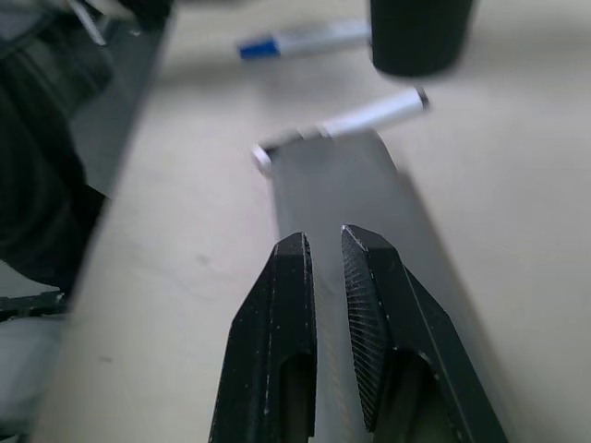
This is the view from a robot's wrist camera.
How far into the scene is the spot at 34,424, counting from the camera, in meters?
Approximately 0.150 meters.
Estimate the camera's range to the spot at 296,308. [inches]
Close to 2.6 inches.
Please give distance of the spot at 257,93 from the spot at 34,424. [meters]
Somewhere around 0.229 meters.
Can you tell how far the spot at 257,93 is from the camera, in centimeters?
26.9 centimeters from the camera.
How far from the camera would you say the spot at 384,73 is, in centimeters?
25.5 centimeters.
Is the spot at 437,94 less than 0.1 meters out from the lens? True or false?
false
